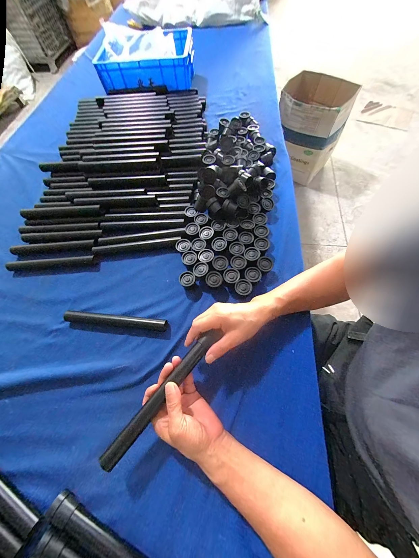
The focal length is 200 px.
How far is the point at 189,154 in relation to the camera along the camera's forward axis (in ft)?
1.853

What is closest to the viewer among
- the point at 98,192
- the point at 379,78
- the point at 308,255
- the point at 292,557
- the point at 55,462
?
the point at 292,557

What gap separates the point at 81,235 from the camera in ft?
1.641

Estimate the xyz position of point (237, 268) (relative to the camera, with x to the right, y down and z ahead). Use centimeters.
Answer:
(6.2, -2.3, 42.9)

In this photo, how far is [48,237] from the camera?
50.8cm

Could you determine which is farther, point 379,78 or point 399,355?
point 379,78

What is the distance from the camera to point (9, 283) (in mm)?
478

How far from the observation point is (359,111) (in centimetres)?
166.9

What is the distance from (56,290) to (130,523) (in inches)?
17.78

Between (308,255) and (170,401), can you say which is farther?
(308,255)

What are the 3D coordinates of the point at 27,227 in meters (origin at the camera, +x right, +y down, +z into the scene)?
(-0.482, -0.136, 0.519)

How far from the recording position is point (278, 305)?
35.1 cm

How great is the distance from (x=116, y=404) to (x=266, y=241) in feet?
1.475

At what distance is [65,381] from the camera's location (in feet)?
1.240

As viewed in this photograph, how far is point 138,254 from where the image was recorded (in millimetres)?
488

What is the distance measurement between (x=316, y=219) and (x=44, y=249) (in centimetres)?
146.7

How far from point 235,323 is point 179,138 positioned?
0.582 m

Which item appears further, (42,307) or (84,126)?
(84,126)

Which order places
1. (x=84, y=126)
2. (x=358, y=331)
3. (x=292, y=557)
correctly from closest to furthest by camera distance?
(x=292, y=557), (x=358, y=331), (x=84, y=126)

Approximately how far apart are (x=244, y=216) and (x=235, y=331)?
28.8 centimetres

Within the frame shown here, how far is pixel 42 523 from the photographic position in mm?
285

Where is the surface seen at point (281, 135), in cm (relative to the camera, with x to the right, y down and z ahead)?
(23.1, -46.1, 63.0)

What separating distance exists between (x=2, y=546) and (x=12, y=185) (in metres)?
0.823
